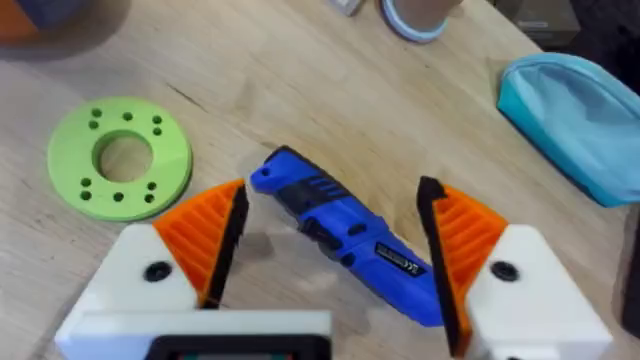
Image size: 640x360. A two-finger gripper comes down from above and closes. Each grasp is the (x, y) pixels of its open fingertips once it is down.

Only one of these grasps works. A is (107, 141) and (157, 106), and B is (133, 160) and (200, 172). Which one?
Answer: B

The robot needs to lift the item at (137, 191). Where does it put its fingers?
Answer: [[120, 247], [131, 154]]

